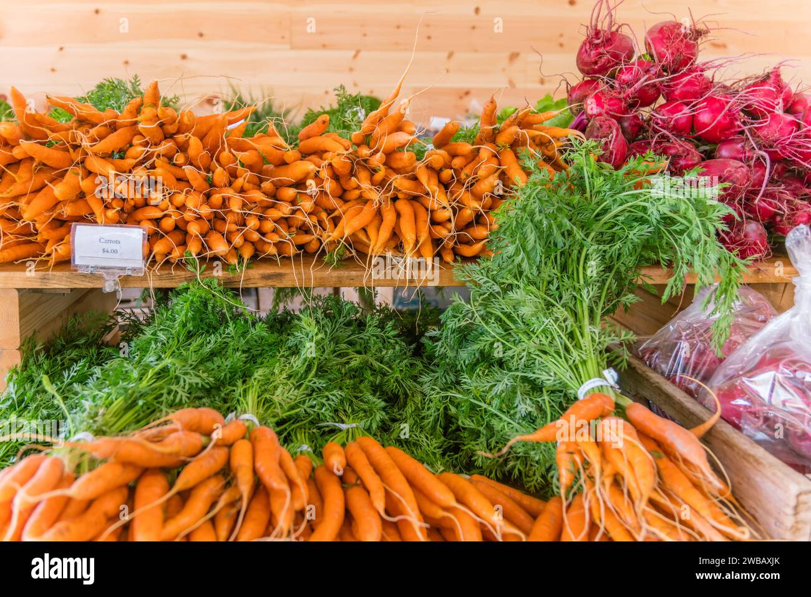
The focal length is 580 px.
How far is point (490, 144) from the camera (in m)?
0.749
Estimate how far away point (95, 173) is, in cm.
68.5
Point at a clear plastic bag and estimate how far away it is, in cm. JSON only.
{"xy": [696, 340], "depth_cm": 71.4}
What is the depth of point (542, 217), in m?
0.624
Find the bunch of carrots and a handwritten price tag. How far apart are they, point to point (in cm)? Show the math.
Bunch of carrots: pixel (633, 478), depth ≈ 51.2 cm
Handwritten price tag: pixel (108, 246), depth ≈ 67.7 cm
Gap in the image plane ≈ 59.2 cm
Depth gap = 67.7 - 51.2 = 16.5 cm
Straight-line distance = √(gap in the image plane² + depth gap²) = √(59.2² + 16.5²) = 61.5 cm
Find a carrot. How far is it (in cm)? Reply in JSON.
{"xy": [567, 421], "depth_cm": 55.6}
